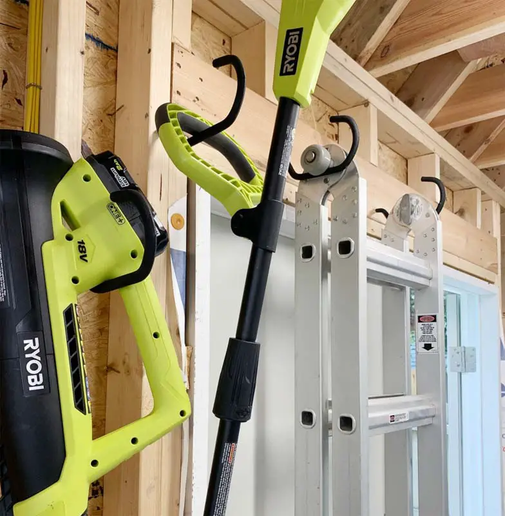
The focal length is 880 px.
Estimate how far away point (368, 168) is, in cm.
187.2
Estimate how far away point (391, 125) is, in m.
2.06
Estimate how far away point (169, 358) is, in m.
1.13
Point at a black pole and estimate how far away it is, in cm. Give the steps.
Pixel: (252, 310)
Opposite edges: (213, 513), (290, 100)
Apparent size = sqrt((290 - 213)**2 + (513 - 100)**2) = 420 px
Actual size ~ 52.9 cm
Depth = focal length * actual size / apparent size = 880 * 52.9 / 420 = 110.8 cm
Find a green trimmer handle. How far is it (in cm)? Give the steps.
Pixel: (201, 168)
Opposite edges: (157, 109), (256, 204)
Apparent size = sqrt((256 - 157)**2 + (204 - 109)**2) = 137 px
Actual size ~ 19.1 cm
Depth = focal length * actual size / apparent size = 880 * 19.1 / 137 = 122.7 cm
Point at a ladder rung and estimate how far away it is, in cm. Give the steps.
Pixel: (396, 413)
Opposite edges: (328, 420), (436, 409)
Apparent size = sqrt((436 - 328)**2 + (420 - 409)**2) = 109 px
Actual size ~ 18.8 cm
Depth = focal length * actual size / apparent size = 880 * 18.8 / 109 = 151.8 cm
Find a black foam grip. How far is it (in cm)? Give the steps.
Pixel: (237, 381)
Opposite edges: (230, 420), (245, 340)
Apparent size = sqrt((245 - 230)**2 + (420 - 340)**2) = 81 px
Actual size ~ 10.1 cm
Depth = focal length * actual size / apparent size = 880 * 10.1 / 81 = 109.7 cm
